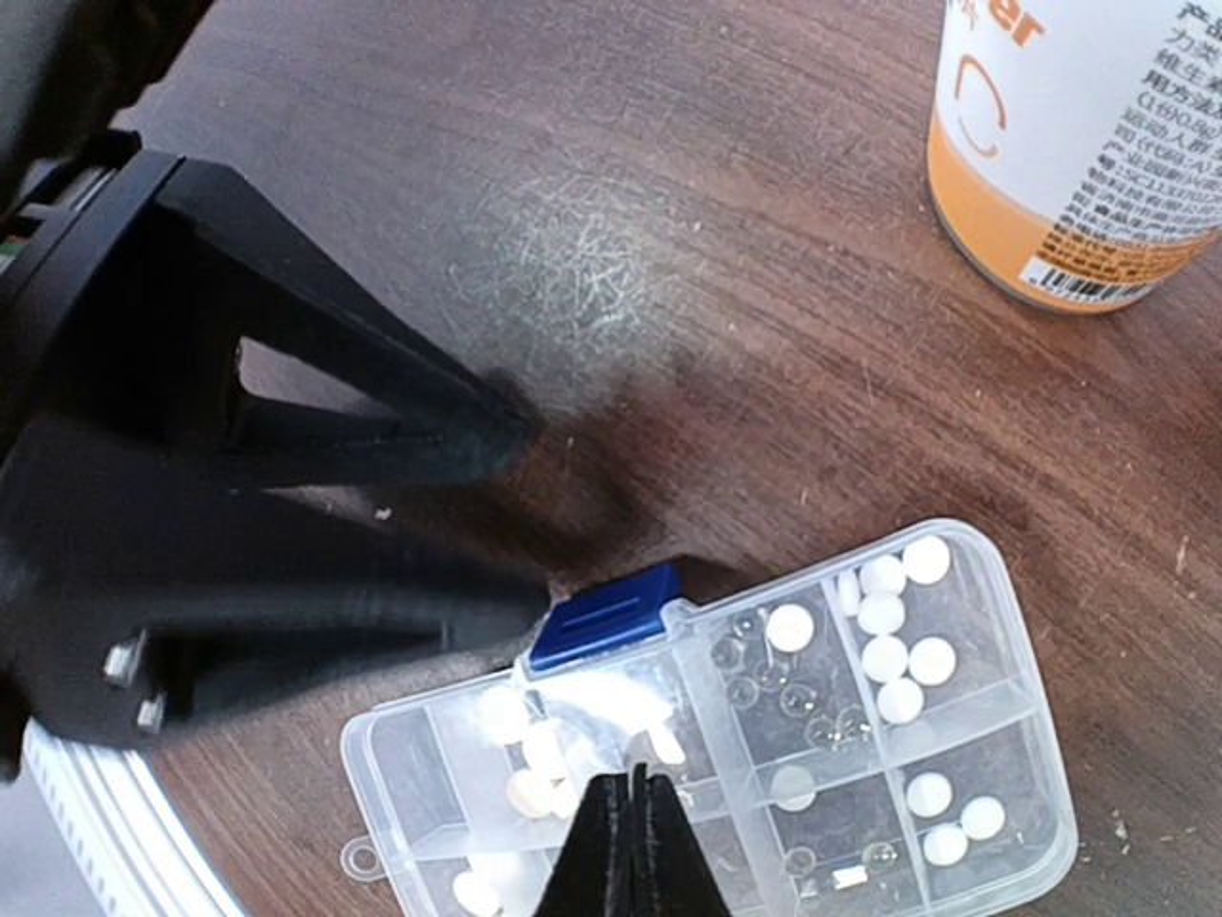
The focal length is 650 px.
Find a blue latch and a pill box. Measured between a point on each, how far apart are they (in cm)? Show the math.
Blue latch: pixel (617, 616), depth ≈ 10.7 cm
Pill box: pixel (791, 774), depth ≈ 10.3 cm
Difference in the image plane ≈ 4.3 cm
Depth difference = 10.7 - 10.3 = 0.4 cm
Total distance = sqrt(difference in the image plane^2 + depth difference^2) = sqrt(4.3^2 + 0.4^2) = 4.3 cm
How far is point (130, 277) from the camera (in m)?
0.08
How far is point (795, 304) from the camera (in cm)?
11.5
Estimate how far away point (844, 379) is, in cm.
11.1
